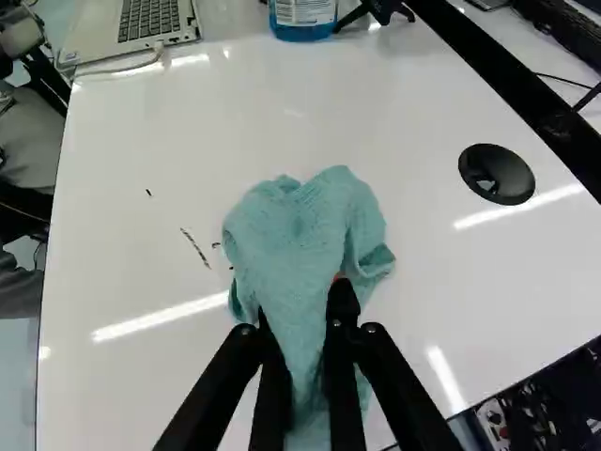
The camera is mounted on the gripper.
the surface at [280, 112] camera range (centimeters) ... 30.1
the surface at [167, 111] depth from viewpoint (centimeters) ... 29.9
depth of the surface at [168, 209] (centimeters) ... 24.1
the surface at [192, 70] distance to camera (centimeters) ... 33.4
depth at the surface at [229, 190] (centimeters) ... 25.2
